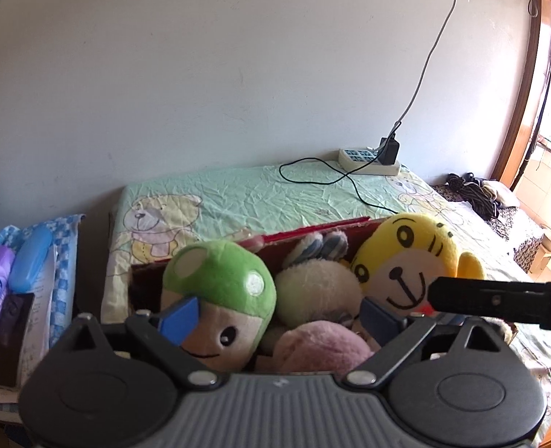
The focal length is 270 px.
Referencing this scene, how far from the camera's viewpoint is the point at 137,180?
1.787 feet

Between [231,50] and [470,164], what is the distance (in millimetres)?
1128

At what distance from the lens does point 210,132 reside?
0.553 m

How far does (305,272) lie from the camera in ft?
0.681

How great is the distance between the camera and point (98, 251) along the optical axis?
0.595m

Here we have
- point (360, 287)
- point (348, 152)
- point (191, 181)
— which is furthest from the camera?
point (348, 152)

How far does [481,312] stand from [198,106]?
1.852 feet

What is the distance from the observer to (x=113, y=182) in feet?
1.713

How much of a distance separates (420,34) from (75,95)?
87.6cm

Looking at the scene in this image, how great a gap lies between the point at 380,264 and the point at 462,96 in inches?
37.49

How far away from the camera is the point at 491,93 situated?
789 mm

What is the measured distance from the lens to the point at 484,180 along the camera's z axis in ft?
3.472

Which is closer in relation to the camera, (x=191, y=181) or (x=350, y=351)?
(x=350, y=351)

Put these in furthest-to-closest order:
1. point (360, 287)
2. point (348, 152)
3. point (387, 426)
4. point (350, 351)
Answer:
point (348, 152) → point (360, 287) → point (350, 351) → point (387, 426)

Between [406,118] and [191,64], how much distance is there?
2.060 ft

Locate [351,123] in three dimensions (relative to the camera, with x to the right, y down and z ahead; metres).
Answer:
(0.200, -0.270, 0.666)

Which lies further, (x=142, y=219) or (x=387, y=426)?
(x=142, y=219)

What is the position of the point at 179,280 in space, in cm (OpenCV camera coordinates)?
(-5.7, 3.3, 15.1)

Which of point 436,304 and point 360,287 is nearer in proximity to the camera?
point 436,304

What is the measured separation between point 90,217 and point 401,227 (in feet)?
2.097

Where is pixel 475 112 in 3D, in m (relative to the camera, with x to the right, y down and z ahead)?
(0.820, -0.470, 0.821)

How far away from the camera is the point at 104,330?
76mm

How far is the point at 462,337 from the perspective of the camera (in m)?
0.066
